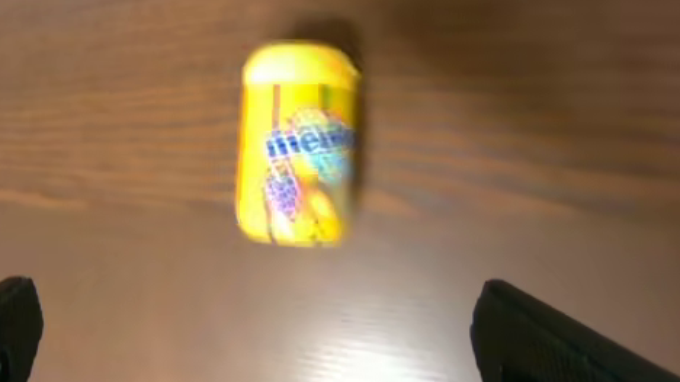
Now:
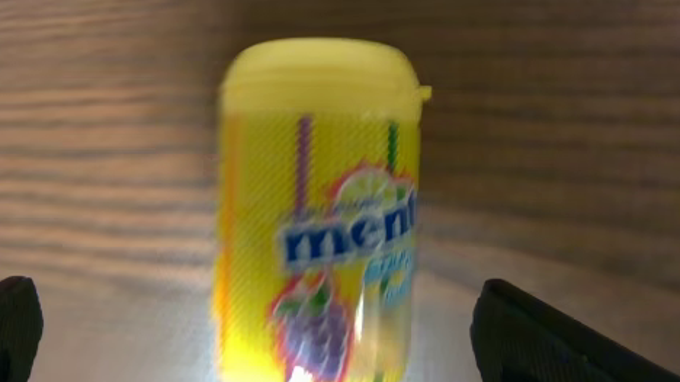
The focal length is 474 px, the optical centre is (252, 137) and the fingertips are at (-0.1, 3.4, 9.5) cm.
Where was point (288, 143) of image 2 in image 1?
[269, 97]
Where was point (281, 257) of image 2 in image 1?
[265, 154]
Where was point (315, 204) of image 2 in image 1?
[281, 127]
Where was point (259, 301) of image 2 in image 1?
[255, 179]
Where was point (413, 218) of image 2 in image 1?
[343, 140]
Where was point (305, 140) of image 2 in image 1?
[277, 95]
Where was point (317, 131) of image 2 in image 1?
[282, 90]
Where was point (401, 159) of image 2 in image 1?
[331, 105]
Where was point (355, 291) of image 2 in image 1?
[302, 172]
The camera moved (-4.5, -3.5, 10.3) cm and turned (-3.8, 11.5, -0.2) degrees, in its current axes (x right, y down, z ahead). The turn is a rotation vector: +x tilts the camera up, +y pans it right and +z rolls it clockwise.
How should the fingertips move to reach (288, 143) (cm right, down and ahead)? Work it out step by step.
Match in image 1: (269, 97)
Lens distortion: small
Corrected for the turn = (269, 97) rotated by (3.8, -11.5, 0.2) degrees = (173, 64)
Shift in x = 173 - 288 = -115 px
Pixels from centre = 173 - 252 = -79 px
Depth = (focal length * move right - pixels from centre * move ahead) / shift = (474 * (-4.5) - (-79) * 10.3) / (-115) = (-2133 - (-813.7)) / (-115) = -1319.3 / (-115) = 11.5 cm
Right of the camera = (x - centre x) * depth / focal length = (288 - 252) * 11.5 / 474 = 0.9 cm
Down from the camera = (y - centre y) * depth / focal length = (143 - 137) * 11.5 / 474 = 0.1 cm
From the fingertips = (right, down, depth) - fingertips = (0.9, 0.1, 11.5) - (-0.1, 3.4, 9.5) = (1.0, -3.3, 2.0) cm
Between the fingers? no
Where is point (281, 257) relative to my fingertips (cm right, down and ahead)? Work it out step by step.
Match in image 1: (265, 154)
Lens distortion: small
Corrected for the turn = (265, 154) rotated by (3.8, -11.5, 0.2) degrees = (169, 122)
Shift in y = 122 - 257 = -135 px
Pixels from centre = 122 - 137 = -15 px
Depth = (focal length * move down - pixels from centre * move ahead) / shift = (474 * (-3.5) - (-15) * 10.3) / (-135) = (-1659 - (-154.5)) / (-135) = -1504.5 / (-135) = 11.1 cm
Right of the camera = (x - centre x) * depth / focal length = (281 - 252) * 11.1 / 474 = 0.7 cm
Down from the camera = (y - centre y) * depth / focal length = (257 - 137) * 11.1 / 474 = 2.8 cm
From the fingertips = (right, down, depth) - fingertips = (0.7, 2.8, 11.1) - (-0.1, 3.4, 9.5) = (0.8, -0.6, 1.6) cm
Between the fingers? no
